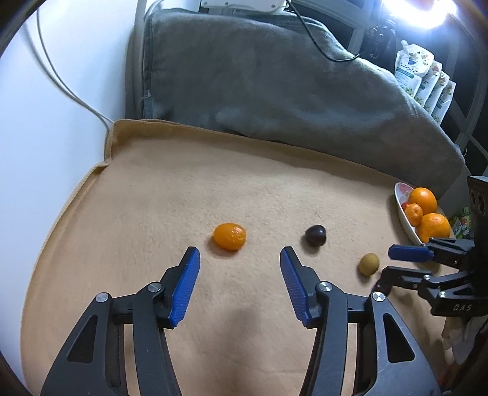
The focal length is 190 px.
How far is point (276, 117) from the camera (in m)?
0.23
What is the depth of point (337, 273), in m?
0.16
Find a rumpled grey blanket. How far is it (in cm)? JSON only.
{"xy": [259, 82], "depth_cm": 20.6}
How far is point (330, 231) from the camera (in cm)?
19.6
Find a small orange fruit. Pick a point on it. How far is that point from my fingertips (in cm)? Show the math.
Where the fingertips would meet: pixel (239, 251), depth ≈ 13.1 cm
Small orange fruit: pixel (229, 236), depth ≈ 15.3 cm
Ahead = object depth - fingertip depth = 15.3 - 13.1 = 2.2 cm
Right of the fingertips ≈ -0.8 cm
Down from the fingertips ≈ -0.7 cm
Distance = √(ahead² + right² + down²) = √(2.2² + (-0.8)² + (-0.7)²) = 2.4 cm
